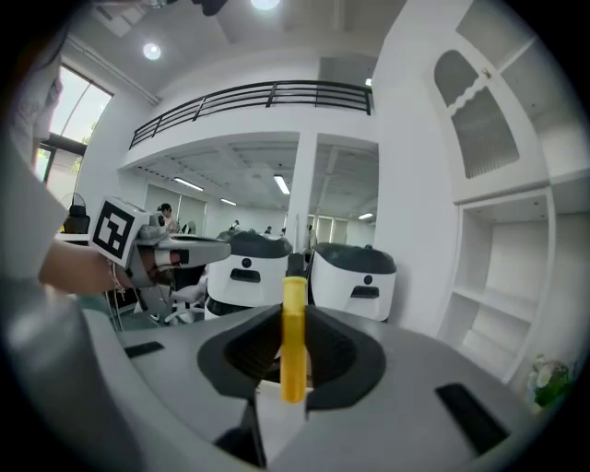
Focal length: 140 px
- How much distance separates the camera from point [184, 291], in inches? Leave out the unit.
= 41.1
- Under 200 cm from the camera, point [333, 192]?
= no
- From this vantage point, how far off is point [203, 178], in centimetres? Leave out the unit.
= 360.1
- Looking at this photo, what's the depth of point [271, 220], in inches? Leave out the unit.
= 226.2
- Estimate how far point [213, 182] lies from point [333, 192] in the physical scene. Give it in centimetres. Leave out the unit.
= 382.4
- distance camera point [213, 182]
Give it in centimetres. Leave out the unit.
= 392.7
